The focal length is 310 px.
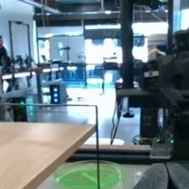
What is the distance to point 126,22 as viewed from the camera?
114.1 cm

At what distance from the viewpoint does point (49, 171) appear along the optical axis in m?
0.345

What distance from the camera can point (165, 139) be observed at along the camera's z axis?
0.813 meters

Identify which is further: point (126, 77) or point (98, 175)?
point (126, 77)

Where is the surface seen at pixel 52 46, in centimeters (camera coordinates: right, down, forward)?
(-60.3, -69.9, 488.7)

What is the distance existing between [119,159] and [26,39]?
462.4 centimetres

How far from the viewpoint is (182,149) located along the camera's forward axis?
2.420 feet

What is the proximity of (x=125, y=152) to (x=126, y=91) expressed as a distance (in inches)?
14.62

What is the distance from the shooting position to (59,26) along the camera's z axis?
16.376 feet

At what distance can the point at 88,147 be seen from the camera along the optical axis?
0.852 m

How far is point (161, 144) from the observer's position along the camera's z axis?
829 millimetres

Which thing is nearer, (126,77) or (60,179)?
(60,179)

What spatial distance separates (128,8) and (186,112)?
55.6 centimetres

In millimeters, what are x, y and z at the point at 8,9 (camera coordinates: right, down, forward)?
(-1303, -1301, 5198)

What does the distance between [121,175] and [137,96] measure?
48.1 centimetres

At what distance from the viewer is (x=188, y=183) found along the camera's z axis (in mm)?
81

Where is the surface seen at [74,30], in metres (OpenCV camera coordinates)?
(-0.276, -0.957, 4.929)

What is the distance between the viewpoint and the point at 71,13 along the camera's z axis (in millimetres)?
4931

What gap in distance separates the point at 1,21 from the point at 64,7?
982 millimetres

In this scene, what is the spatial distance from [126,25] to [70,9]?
13.425ft
